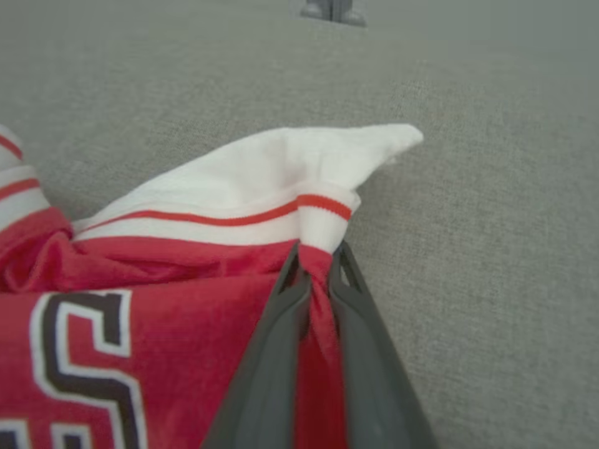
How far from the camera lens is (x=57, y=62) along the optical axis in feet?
0.669

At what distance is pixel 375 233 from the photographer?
133mm

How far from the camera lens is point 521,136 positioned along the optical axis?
164 mm

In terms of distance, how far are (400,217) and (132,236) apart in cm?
10.9

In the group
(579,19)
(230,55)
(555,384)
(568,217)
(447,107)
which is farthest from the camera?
(579,19)

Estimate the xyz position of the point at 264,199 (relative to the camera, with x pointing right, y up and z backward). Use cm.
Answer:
(-1.4, 1.0, -12.2)

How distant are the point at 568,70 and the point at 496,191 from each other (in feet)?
0.465

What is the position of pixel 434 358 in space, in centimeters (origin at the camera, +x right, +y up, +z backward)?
(4.8, -4.8, -10.9)

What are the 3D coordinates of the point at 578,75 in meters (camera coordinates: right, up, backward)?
(0.191, 0.102, -0.198)

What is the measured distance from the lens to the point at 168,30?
0.224 metres

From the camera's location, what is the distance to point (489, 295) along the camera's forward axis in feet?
0.391

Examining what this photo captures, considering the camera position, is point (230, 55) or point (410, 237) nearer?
point (410, 237)

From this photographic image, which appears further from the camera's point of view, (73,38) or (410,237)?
(73,38)

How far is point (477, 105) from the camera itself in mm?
179

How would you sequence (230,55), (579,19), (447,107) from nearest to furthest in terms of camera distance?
1. (447,107)
2. (230,55)
3. (579,19)

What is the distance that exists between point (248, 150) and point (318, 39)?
14.4 cm

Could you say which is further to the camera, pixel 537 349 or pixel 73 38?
pixel 73 38

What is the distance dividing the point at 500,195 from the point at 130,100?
0.674ft

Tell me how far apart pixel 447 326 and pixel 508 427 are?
36mm

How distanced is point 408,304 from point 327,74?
0.148 metres

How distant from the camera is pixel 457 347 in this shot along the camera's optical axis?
0.110 m

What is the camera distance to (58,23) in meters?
0.236

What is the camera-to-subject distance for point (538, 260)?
12.6 cm
